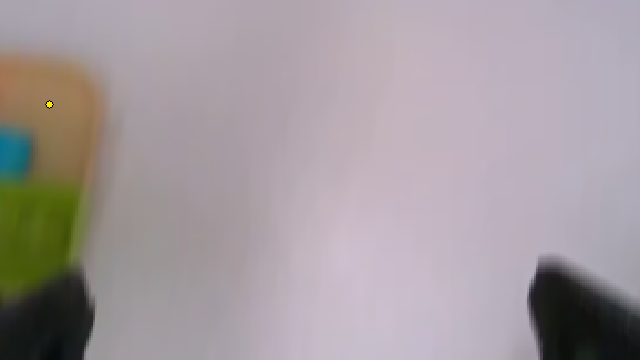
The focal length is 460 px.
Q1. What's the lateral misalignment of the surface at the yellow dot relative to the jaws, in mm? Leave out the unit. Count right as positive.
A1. -182

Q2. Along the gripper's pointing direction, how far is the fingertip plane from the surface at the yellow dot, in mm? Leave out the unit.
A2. 220

